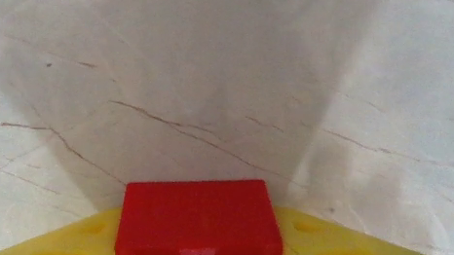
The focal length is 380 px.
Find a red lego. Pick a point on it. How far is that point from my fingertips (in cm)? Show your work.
Where the fingertips would meet: at (199, 228), depth ≈ 9.3 cm
Red lego: at (198, 243), depth ≈ 7.1 cm
Ahead = object depth − fingertip depth = 7.1 − 9.3 = -2.2 cm
Right of the fingertips ≈ 0.0 cm
Down from the fingertips ≈ -0.6 cm
Straight-line distance = √(ahead² + right² + down²) = √((-2.2)² + 0.0² + (-0.6)²) = 2.3 cm
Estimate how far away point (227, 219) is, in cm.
7.6
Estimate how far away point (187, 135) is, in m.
0.082
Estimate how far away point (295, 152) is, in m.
0.085
